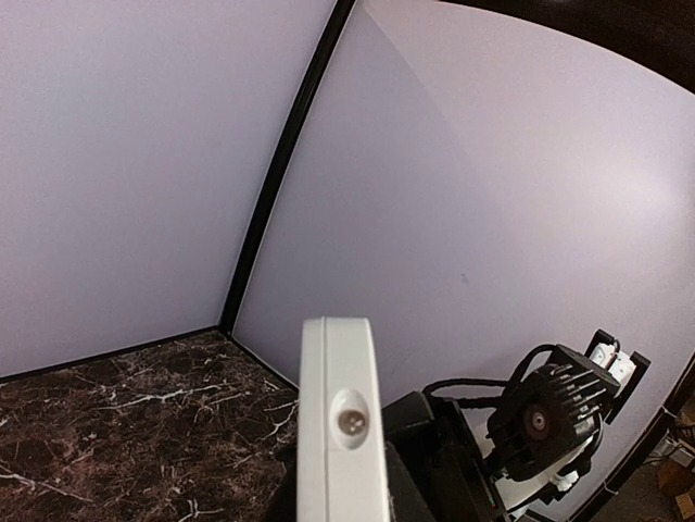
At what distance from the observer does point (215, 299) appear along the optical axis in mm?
938

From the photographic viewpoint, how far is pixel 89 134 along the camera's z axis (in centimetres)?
47.1

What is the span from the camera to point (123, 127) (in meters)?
0.519

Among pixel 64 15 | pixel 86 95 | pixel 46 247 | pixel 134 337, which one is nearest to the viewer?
pixel 64 15

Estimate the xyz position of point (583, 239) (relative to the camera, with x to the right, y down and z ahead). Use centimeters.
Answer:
(44.9, -4.2, 58.1)

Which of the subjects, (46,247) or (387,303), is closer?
(46,247)

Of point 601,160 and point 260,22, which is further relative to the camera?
point 260,22

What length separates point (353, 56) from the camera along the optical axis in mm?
780

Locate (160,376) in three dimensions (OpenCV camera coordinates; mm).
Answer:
(-361, 231, 675)

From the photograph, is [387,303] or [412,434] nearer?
[412,434]

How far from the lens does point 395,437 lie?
0.170 meters

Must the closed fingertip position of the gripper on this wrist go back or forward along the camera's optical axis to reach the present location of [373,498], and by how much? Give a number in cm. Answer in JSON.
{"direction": "back", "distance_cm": 3.9}

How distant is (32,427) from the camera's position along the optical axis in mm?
407

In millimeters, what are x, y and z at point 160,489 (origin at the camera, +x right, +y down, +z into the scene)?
(-265, 337, 440)

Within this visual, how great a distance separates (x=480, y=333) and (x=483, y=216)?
0.742 ft

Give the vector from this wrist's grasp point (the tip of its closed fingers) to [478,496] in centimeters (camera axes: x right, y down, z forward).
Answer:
(6.6, 6.0, 5.7)

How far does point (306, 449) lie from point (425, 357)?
2.400 feet

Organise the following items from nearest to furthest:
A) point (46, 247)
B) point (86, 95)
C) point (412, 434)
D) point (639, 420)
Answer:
point (412, 434), point (86, 95), point (46, 247), point (639, 420)

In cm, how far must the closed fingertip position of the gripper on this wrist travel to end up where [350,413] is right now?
3.6

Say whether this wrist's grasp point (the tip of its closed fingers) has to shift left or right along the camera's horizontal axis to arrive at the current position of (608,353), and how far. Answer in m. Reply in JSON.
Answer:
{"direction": "right", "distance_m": 0.344}

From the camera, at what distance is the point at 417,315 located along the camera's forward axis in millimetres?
752

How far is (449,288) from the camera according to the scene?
717mm

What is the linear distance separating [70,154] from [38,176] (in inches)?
2.41

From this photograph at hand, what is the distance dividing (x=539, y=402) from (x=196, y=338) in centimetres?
85.1

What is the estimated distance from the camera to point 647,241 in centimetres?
51.5

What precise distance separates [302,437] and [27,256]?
63.3 cm

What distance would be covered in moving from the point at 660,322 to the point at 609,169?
302 mm
